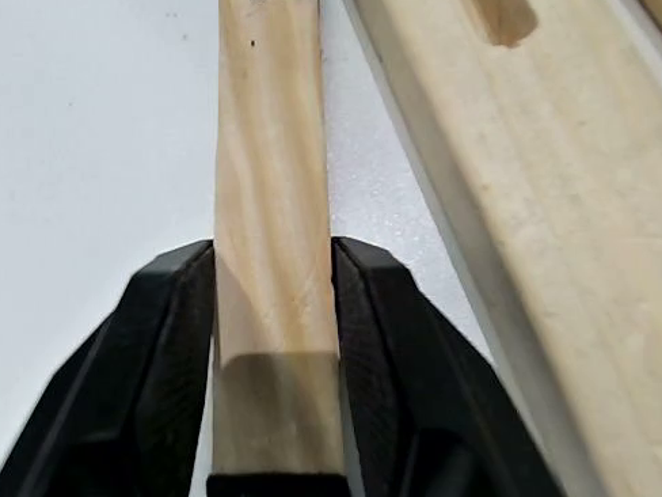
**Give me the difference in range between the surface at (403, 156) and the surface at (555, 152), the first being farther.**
About 22mm.

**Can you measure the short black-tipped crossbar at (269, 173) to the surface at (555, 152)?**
About 57mm, straight-line.

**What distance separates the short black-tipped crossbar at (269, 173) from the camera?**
I'd estimate 90mm.

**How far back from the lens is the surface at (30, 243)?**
Around 99mm.

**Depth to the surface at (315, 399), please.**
I'd say 80mm.

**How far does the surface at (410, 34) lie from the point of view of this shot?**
About 87mm from the camera.

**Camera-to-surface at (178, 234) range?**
Roughly 100mm from the viewpoint.

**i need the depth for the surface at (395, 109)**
It's 104mm away.

